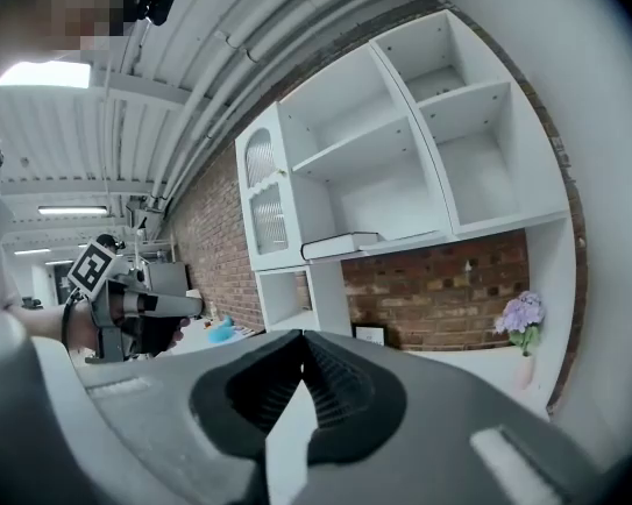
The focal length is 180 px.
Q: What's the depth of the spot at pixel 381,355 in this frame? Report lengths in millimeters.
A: ~79 mm
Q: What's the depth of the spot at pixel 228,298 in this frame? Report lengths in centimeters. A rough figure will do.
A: ~151 cm
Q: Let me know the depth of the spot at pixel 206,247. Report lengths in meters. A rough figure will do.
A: ~1.70 m
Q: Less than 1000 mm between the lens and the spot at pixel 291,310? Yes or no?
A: yes
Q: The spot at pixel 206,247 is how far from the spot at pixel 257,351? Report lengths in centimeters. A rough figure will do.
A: ~199 cm
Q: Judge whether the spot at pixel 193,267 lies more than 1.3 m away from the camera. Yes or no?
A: yes
